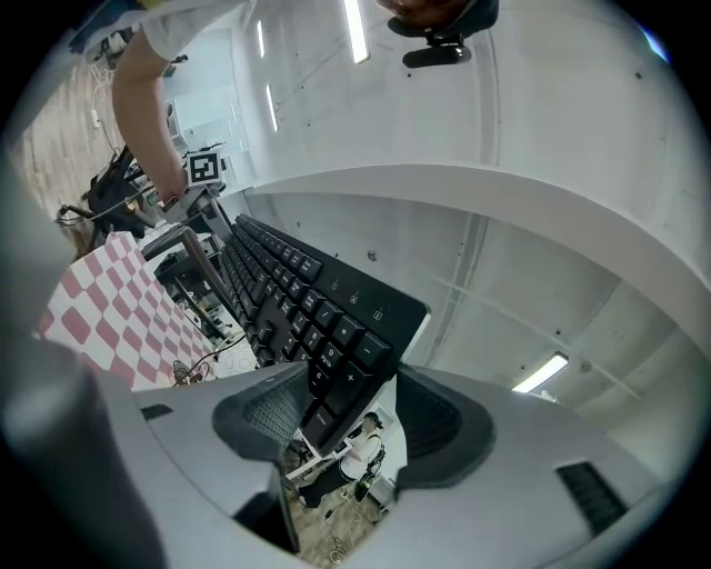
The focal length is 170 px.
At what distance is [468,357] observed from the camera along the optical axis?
2.927 meters

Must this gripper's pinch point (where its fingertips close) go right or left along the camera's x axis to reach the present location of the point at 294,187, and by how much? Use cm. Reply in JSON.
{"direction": "left", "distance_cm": 76.1}

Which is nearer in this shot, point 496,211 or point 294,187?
point 496,211

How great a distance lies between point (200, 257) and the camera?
0.898 m

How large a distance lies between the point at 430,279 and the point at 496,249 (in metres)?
1.263

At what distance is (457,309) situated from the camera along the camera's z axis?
2691 mm

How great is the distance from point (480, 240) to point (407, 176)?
65.56 inches

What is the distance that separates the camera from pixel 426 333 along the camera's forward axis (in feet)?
12.186

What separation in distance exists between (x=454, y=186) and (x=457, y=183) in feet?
0.060

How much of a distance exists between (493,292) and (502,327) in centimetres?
65.3

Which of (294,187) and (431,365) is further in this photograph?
(431,365)

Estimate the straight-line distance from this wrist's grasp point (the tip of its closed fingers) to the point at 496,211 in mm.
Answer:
1001

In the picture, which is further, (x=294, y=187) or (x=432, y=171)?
(x=294, y=187)

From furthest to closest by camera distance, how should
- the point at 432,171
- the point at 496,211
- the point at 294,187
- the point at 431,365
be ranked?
the point at 431,365
the point at 294,187
the point at 432,171
the point at 496,211

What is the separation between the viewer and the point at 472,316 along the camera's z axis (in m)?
2.479

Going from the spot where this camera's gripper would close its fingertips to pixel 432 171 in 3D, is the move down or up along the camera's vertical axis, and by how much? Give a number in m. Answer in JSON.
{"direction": "up", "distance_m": 0.683}

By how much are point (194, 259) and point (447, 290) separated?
328.5 cm

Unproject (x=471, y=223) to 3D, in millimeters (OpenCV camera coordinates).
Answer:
(1623, -771, 1875)

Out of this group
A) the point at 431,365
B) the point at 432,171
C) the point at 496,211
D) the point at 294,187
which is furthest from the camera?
the point at 431,365

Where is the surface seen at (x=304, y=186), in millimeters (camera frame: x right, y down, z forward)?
(-558, -1220, 1933)

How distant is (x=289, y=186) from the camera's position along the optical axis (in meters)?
2.279

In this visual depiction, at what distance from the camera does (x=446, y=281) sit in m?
2.630

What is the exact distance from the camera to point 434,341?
11.771 ft

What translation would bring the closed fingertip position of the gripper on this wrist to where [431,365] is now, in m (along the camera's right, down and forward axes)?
(2.276, 2.228, 3.971)

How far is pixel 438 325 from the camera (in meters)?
3.255

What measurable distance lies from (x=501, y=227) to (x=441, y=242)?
0.901 metres

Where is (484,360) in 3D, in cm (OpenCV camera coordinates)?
(266.6, 154.1, 259.4)
